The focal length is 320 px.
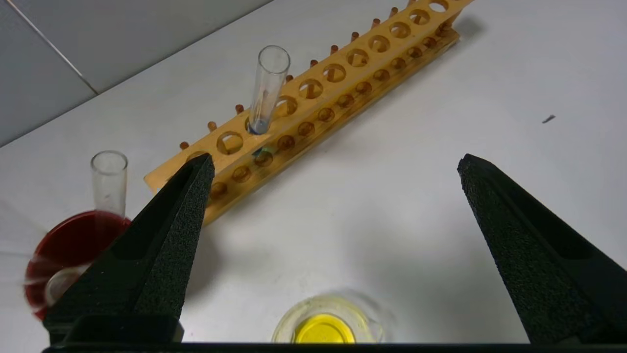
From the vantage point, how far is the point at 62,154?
34.9 cm

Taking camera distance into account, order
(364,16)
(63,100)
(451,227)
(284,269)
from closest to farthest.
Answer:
(284,269)
(451,227)
(63,100)
(364,16)

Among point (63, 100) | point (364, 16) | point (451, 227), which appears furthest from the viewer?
point (364, 16)

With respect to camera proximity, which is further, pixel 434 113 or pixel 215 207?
pixel 434 113

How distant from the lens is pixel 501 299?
30.5 centimetres

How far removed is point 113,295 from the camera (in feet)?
0.214

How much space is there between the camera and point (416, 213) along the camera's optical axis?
0.335 meters

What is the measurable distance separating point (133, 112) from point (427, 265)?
36.9cm

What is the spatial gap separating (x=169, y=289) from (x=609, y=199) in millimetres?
452

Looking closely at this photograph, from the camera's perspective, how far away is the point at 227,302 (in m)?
0.297

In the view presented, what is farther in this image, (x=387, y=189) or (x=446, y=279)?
(x=387, y=189)

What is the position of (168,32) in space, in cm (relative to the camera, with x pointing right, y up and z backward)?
(-17.1, 17.1, -37.8)

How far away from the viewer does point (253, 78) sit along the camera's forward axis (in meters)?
0.393

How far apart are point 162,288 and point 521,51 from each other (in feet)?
1.679

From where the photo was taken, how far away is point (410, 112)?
38.2 cm

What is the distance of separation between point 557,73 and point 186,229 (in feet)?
1.654

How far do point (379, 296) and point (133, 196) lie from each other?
27.2 centimetres

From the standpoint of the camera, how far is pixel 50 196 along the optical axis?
1.084ft

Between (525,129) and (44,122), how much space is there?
0.567 metres

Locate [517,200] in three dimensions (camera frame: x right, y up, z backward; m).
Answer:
(0.060, -0.008, -0.090)

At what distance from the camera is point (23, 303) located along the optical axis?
292 millimetres

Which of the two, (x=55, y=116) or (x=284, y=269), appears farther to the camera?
(x=55, y=116)

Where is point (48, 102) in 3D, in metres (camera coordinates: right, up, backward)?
(-0.291, 0.080, -0.347)
